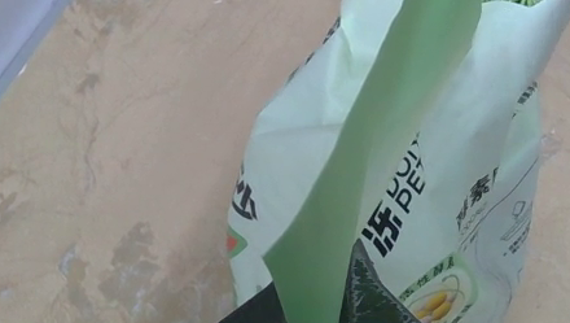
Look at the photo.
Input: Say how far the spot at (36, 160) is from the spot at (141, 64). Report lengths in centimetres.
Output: About 11.7 cm
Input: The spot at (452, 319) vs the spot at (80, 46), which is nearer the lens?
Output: The spot at (452, 319)
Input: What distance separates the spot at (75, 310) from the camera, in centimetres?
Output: About 42.1 cm
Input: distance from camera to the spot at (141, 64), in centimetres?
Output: About 51.1 cm
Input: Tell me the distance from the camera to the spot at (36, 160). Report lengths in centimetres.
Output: About 48.8 cm
